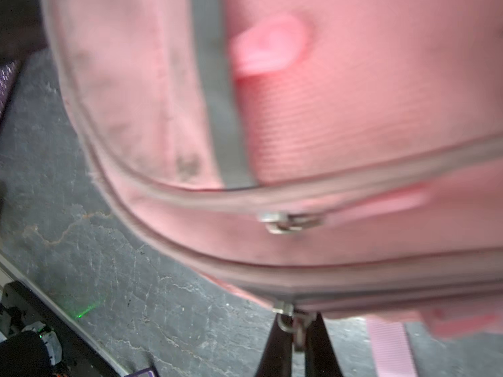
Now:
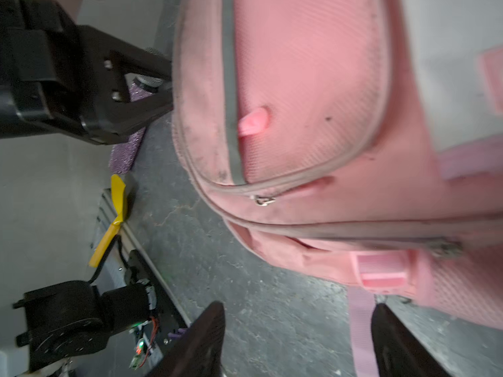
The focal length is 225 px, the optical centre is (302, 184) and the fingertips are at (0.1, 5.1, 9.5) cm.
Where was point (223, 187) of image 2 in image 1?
[189, 194]
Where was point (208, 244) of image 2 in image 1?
[141, 263]
